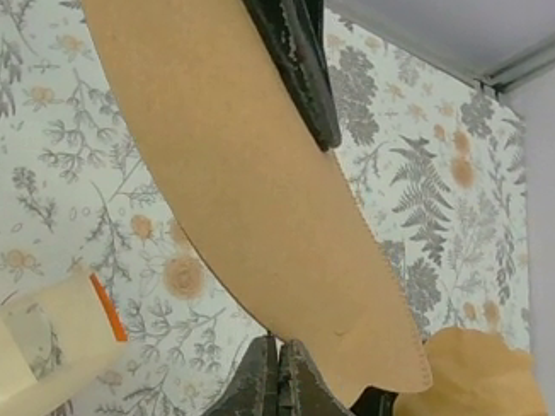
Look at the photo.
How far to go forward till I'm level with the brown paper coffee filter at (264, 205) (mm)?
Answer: 24 mm
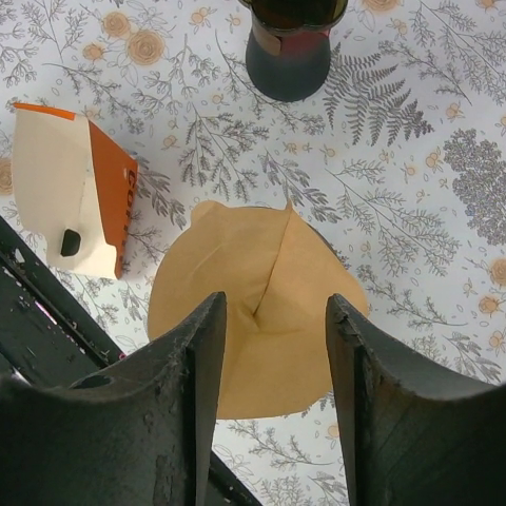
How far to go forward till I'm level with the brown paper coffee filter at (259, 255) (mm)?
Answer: 70 mm
